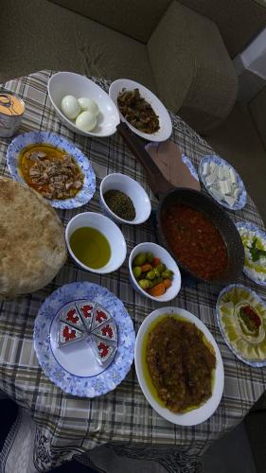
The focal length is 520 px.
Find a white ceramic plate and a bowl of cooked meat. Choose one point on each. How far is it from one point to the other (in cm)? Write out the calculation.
White ceramic plate: pixel (218, 380), depth ~ 107.5 cm
Bowl of cooked meat: pixel (179, 366), depth ~ 105.2 cm
Difference in the image plane ~ 8.9 cm
Depth difference = 107.5 - 105.2 = 2.3 cm
Total distance = sqrt(difference in the image plane**2 + depth difference**2) = sqrt(8.9**2 + 2.3**2) = 9.2 cm
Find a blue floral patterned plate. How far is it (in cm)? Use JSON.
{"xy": [79, 354], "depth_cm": 98.0}
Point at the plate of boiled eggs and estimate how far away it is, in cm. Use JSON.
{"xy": [82, 105], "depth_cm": 127.8}
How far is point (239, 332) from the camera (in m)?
1.187
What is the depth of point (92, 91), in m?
1.339
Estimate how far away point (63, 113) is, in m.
1.249
